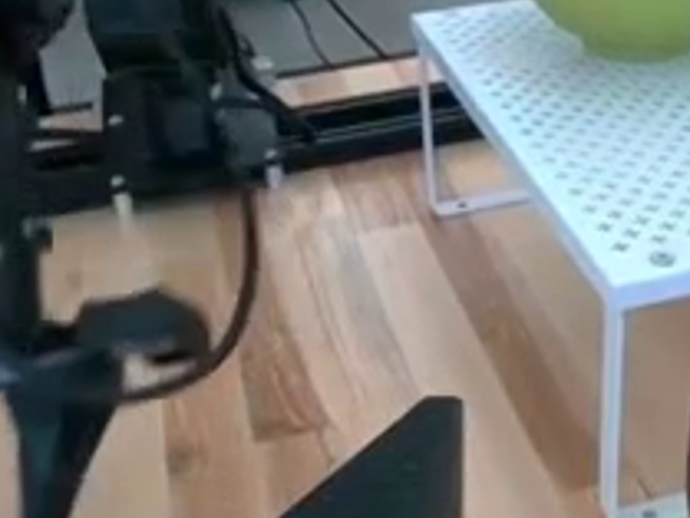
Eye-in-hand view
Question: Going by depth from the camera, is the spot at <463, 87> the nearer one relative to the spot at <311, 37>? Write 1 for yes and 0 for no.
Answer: 1

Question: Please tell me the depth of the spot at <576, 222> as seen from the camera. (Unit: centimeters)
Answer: Roughly 43.0 centimeters from the viewpoint.

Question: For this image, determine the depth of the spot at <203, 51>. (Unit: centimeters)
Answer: Depth: 73.4 centimeters.

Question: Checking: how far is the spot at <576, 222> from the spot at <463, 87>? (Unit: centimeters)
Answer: roughly 15.8 centimeters

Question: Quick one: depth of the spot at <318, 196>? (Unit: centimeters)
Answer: Approximately 76.1 centimeters.

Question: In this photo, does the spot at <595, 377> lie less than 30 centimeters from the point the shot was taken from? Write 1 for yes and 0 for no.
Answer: 0

